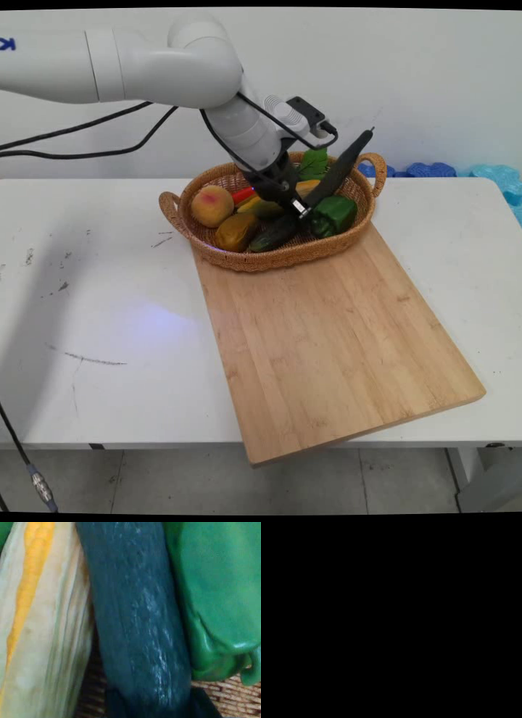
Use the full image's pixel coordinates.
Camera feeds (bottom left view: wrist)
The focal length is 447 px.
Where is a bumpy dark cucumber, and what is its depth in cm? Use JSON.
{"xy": [136, 604], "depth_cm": 18.1}
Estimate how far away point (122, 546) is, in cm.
18.2
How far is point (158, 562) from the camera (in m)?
0.185
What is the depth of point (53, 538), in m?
0.195
